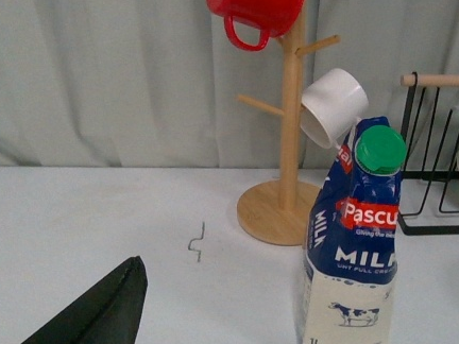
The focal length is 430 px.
* **the green cap grip opening (cm):** 3
